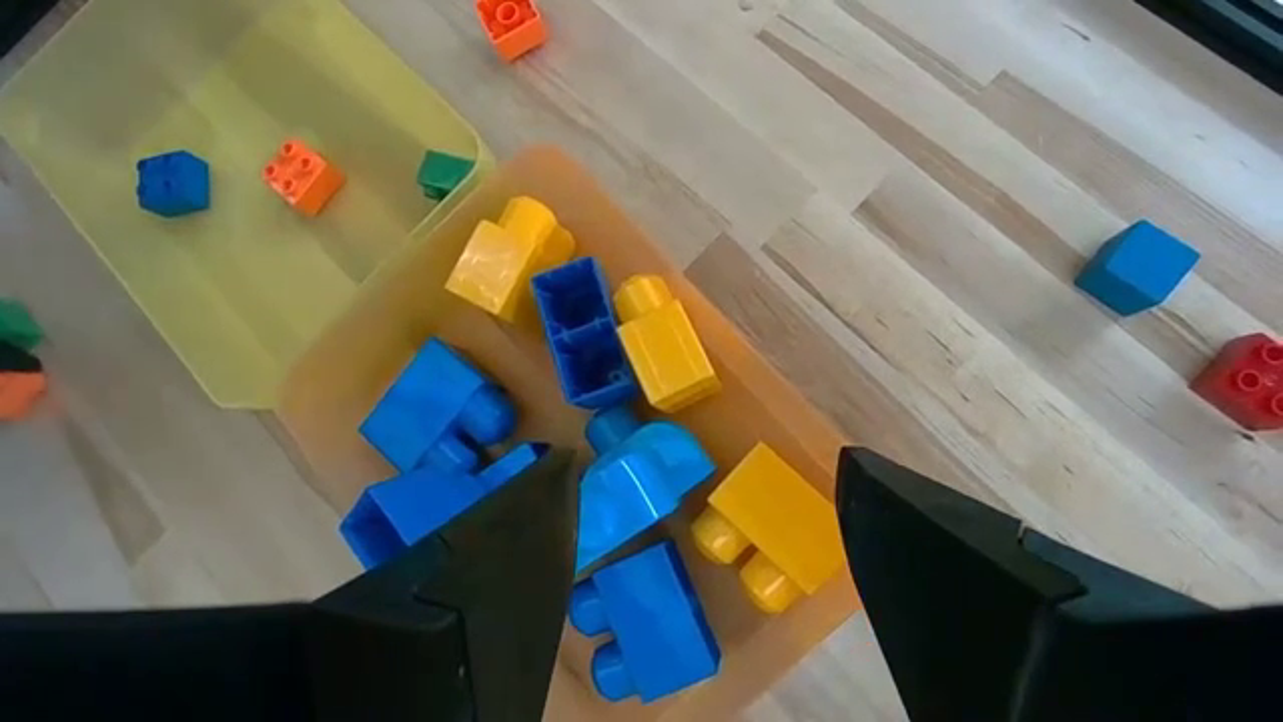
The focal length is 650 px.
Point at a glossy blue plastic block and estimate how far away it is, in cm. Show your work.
Location: (572, 291)
Edges: (562, 265), (605, 405)
Apparent span = sqrt((605 - 562)^2 + (405 - 265)^2) = 146 px
Actual span: about 6.9 cm
Distance = focal length * actual span / apparent span = 650 * 6.9 / 146 = 30.7 cm
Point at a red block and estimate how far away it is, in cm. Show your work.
Location: (1239, 382)
Edges: (1236, 339), (1236, 420)
Apparent span = 420 - 339 = 81 px
Actual span: about 3.7 cm
Distance = focal length * actual span / apparent span = 650 * 3.7 / 81 = 29.7 cm
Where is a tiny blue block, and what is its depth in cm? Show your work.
Location: (171, 189)
Edges: (173, 151), (173, 215)
Apparent span = 215 - 151 = 64 px
Actual span: about 3.9 cm
Distance = focal length * actual span / apparent span = 650 * 3.9 / 64 = 39.6 cm
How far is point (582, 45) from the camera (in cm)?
39.1
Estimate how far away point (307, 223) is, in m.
0.401
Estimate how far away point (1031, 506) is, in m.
0.314
